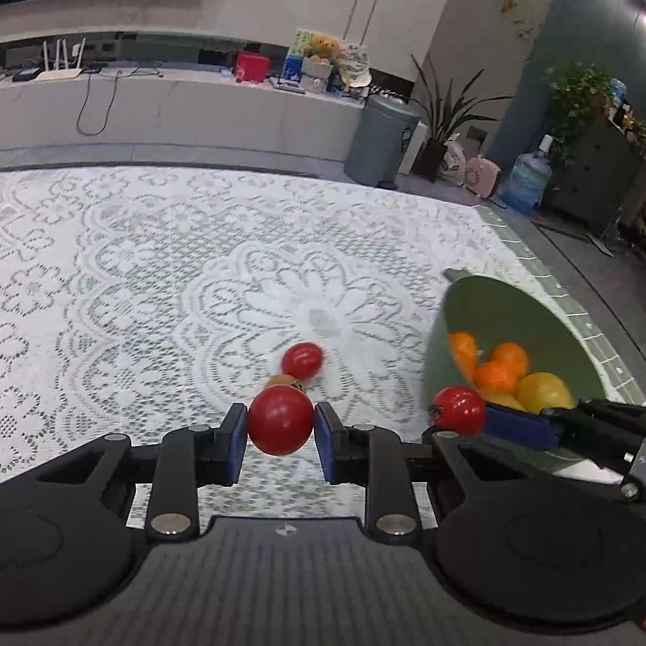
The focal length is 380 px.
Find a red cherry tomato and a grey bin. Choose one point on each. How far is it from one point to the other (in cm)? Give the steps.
Red cherry tomato: at (281, 412), depth ≈ 14.5 cm
Grey bin: at (387, 124), depth ≈ 145.1 cm
Gap in the image plane ≈ 97.9 cm
Depth gap = 145.1 − 14.5 = 130.6 cm
Distance = √(gap in the image plane² + depth gap²) = √(97.9² + 130.6²) = 163.2 cm
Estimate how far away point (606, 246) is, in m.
2.519
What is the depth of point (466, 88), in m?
1.590
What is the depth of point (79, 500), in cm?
6.0
